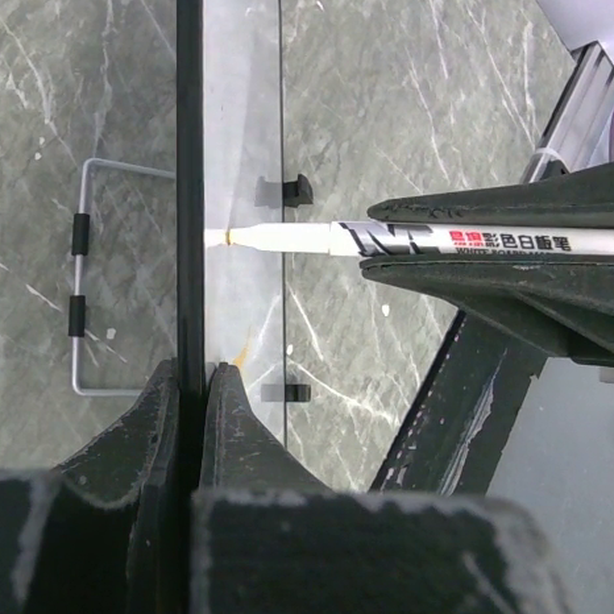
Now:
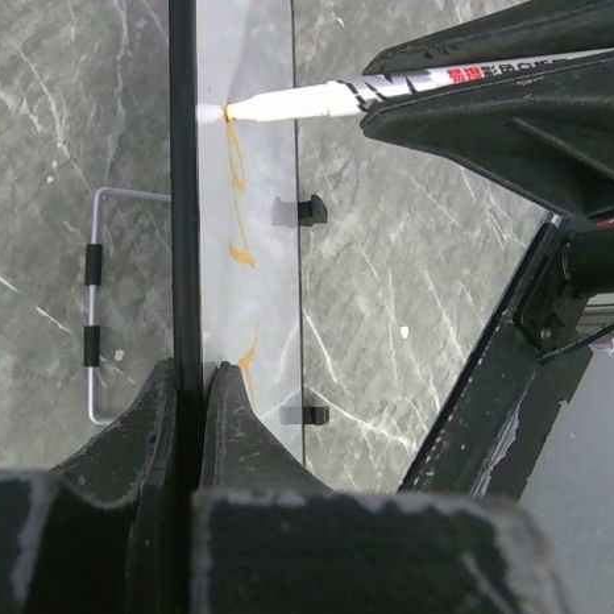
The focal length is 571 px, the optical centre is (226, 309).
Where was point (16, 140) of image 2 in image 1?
[2, 115]
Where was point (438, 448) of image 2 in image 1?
[419, 423]
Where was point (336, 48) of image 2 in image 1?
[316, 31]
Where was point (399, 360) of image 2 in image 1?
[382, 337]
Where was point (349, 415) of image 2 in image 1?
[335, 392]
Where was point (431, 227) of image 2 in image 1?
hidden
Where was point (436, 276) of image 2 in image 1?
hidden
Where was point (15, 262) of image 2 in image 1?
[4, 240]
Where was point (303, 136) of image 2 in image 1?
[287, 117]
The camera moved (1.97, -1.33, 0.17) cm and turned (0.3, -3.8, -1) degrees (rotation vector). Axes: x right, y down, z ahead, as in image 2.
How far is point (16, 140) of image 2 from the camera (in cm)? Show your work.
Same point in image 1: (2, 115)
Lens distortion: small
Without the rotation = (2, 115) rotated by (-0.3, 3.8, 1) degrees = (48, 119)
Parallax in x = 48 - 16 = 32 px
Pixels from centre = 48 - 226 = -178 px
Depth = (focal length * move right - pixels from centre * move ahead) / parallax = (571 * 1.97 - (-178) * 0.17) / 32 = (1124.87 - (-30.26)) / 32 = 1155.13 / 32 = 36.1 cm
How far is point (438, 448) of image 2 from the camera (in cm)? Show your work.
Same point in image 1: (419, 423)
Lens distortion: small
Without the rotation = (419, 423) rotated by (-0.3, 3.8, 1) degrees = (460, 433)
Parallax in x = 460 - 438 = 22 px
Pixels from centre = 460 - 226 = 234 px
Depth = (focal length * move right - pixels from centre * move ahead) / parallax = (571 * 1.97 - 234 * 0.17) / 22 = (1124.87 - 39.78) / 22 = 1085.09 / 22 = 49.3 cm
